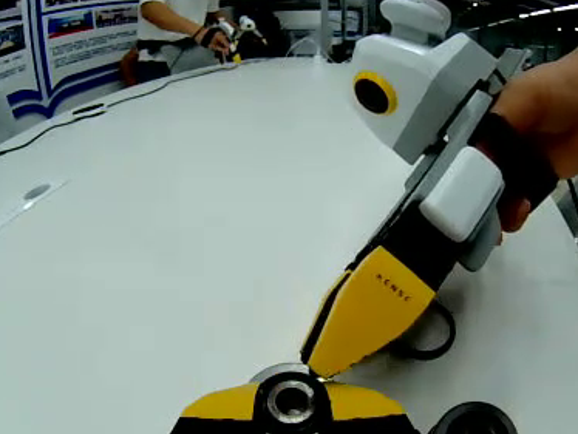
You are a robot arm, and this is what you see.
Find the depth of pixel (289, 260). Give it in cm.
21.8 cm

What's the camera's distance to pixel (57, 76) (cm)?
164.2 cm

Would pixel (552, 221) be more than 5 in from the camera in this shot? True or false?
True

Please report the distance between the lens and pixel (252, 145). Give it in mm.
407 mm

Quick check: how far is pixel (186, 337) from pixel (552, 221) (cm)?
34.2 cm

